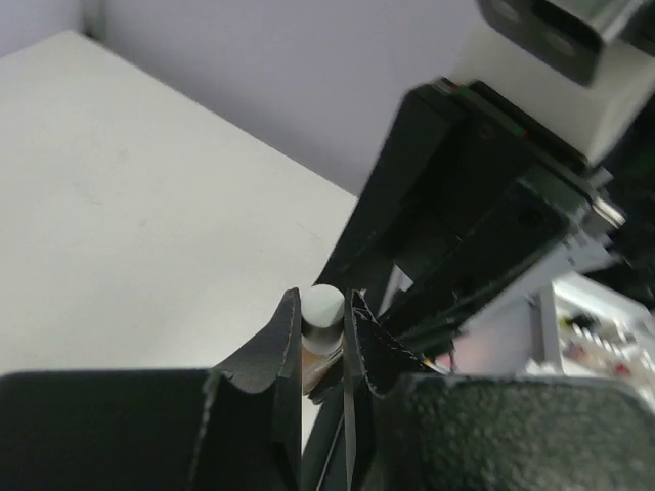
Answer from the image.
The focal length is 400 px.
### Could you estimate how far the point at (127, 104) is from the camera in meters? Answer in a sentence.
From the lens, the point at (127, 104) is about 0.688 metres away.

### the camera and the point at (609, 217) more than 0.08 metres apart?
yes

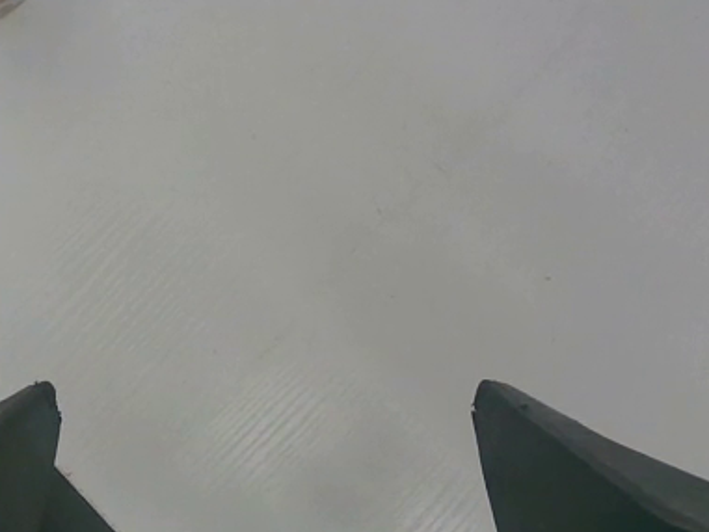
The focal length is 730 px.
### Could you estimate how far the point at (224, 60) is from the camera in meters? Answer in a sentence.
From the lens, the point at (224, 60) is about 0.441 metres away.

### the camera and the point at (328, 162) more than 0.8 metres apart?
no

